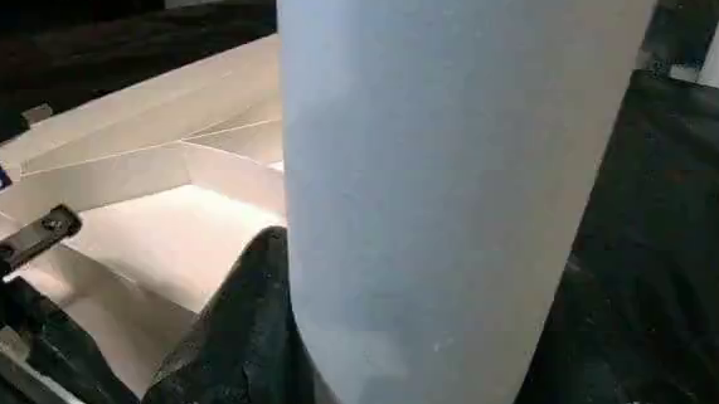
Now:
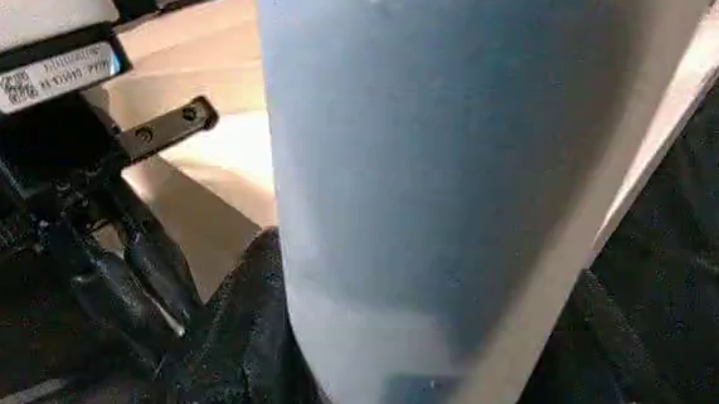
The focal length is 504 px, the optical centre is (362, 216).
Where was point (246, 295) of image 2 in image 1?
on the gripper
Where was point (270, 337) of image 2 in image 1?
on the gripper
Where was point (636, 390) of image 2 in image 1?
on the gripper
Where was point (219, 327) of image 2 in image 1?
on the gripper
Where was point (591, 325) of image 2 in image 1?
on the gripper
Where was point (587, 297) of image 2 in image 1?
on the gripper
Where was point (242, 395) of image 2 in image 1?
on the gripper
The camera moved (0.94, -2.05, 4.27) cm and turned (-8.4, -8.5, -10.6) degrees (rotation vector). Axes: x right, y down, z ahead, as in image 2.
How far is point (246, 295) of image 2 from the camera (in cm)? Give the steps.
Same point in image 1: it moves with the camera, so can't triangulate
Depth by eye ≈ 7.1 cm
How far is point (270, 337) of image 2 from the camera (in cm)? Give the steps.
Same point in image 1: it moves with the camera, so can't triangulate
Depth by eye ≈ 6.6 cm
